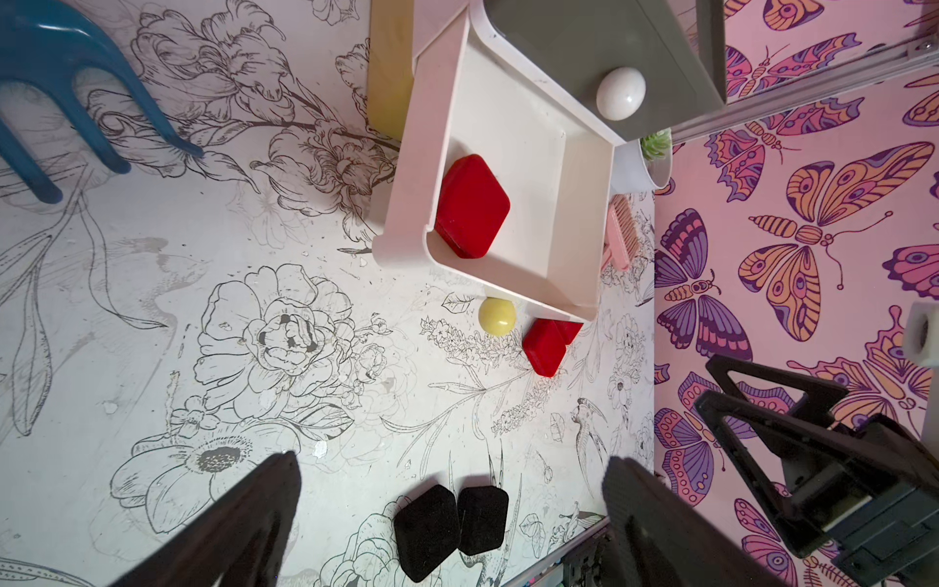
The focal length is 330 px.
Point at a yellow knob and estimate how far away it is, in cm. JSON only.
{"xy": [497, 310], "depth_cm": 24.3}
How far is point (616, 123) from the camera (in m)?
0.26
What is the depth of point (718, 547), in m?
0.06
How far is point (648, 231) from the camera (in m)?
0.73
